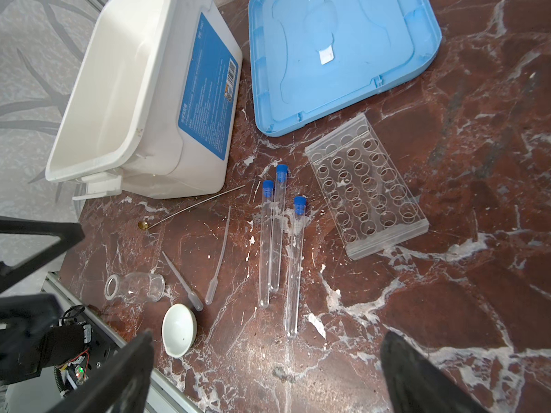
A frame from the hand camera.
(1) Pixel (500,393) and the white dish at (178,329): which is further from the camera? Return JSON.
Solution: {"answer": "white dish at (178,329)"}
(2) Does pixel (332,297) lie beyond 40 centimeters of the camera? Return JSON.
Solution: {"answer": false}
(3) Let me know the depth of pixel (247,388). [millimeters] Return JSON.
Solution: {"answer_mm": 282}
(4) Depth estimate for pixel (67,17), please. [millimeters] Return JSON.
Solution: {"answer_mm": 606}
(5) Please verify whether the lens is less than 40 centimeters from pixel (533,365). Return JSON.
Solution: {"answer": true}
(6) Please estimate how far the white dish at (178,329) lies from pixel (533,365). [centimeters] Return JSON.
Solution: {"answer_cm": 38.2}
